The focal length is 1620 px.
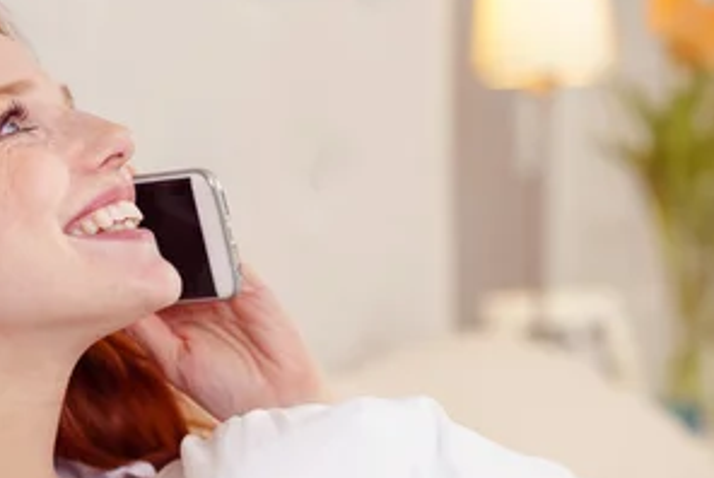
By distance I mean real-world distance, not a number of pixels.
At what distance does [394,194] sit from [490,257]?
1012 mm

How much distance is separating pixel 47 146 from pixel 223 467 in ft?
0.64

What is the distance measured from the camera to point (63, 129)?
88 centimetres

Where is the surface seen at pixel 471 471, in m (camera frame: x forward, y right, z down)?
(0.84, 0.06, 0.12)

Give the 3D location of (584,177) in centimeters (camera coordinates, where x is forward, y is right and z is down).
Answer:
(293, 41, -11)

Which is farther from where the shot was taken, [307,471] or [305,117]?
[305,117]

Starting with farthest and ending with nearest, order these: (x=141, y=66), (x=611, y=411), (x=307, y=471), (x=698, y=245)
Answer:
1. (x=698, y=245)
2. (x=611, y=411)
3. (x=141, y=66)
4. (x=307, y=471)

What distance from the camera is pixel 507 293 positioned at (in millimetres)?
2823

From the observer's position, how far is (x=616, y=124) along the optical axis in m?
3.02

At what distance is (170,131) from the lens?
1.29m

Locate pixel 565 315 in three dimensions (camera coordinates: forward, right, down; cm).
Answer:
(236, 30, 11)

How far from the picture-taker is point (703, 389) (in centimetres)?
266

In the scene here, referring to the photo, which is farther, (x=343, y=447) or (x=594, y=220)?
(x=594, y=220)

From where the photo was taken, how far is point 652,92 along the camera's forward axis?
3.03 m

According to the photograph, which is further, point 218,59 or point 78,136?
point 218,59

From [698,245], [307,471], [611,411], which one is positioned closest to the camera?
[307,471]

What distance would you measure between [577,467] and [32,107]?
68 centimetres

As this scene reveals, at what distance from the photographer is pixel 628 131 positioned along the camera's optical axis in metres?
3.03

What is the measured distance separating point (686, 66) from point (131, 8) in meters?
1.51

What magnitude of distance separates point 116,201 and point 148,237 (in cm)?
3

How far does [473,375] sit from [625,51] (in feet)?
5.37

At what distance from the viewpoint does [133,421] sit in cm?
104

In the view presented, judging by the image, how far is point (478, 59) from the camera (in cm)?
236
